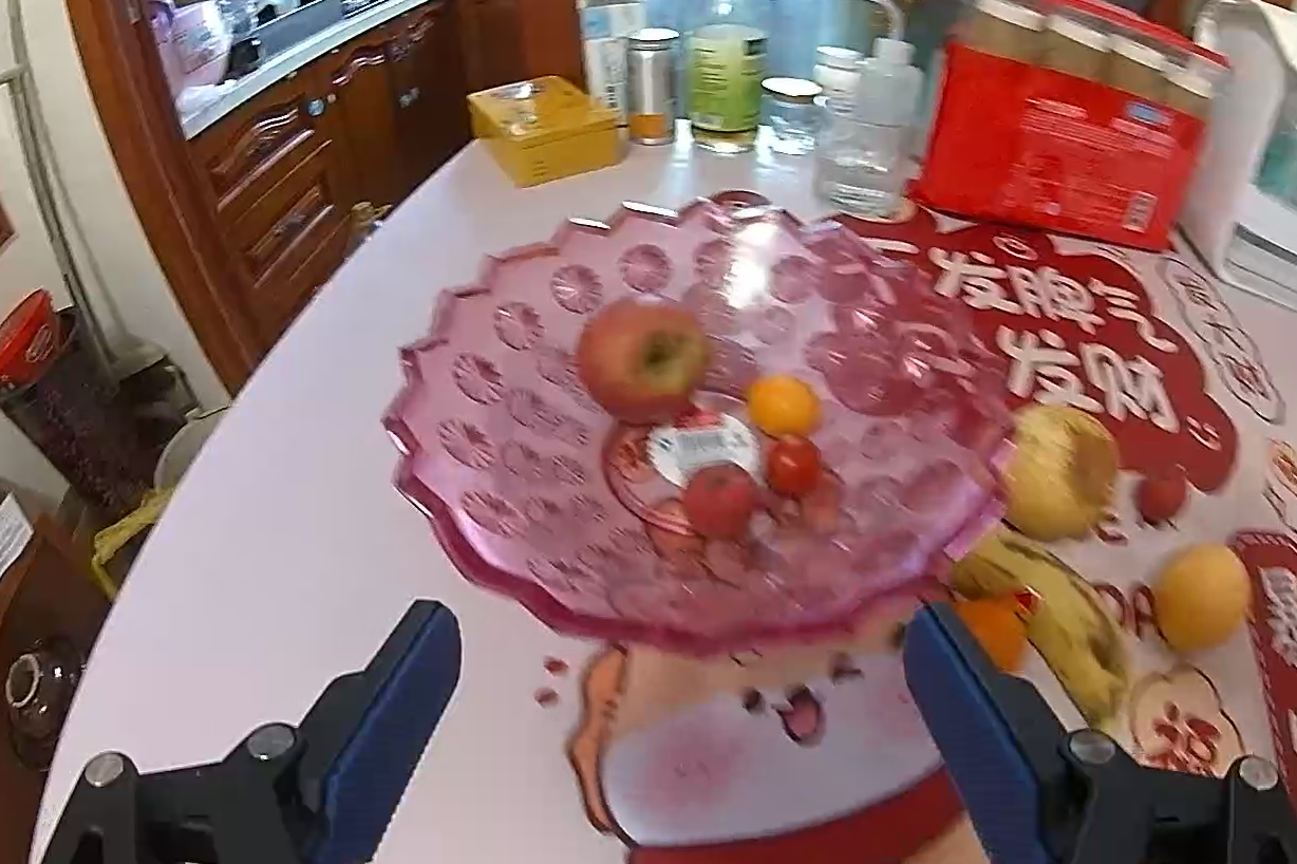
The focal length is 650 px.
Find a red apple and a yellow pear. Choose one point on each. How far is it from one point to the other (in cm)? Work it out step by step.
Red apple: at (644, 360), depth ≈ 30.3 cm
Yellow pear: at (1059, 471), depth ≈ 25.4 cm
Gap across the image ≈ 19.3 cm
Depth gap = 30.3 - 25.4 = 4.9 cm
Straight-line distance = √(gap across the image² + depth gap²) = √(19.3² + 4.9²) = 19.9 cm
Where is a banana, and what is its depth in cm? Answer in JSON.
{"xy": [1059, 622], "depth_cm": 23.0}
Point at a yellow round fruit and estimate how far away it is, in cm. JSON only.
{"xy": [1202, 596], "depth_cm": 21.9}
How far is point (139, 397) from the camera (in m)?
1.010
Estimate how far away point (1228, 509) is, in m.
0.295
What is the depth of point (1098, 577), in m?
0.273
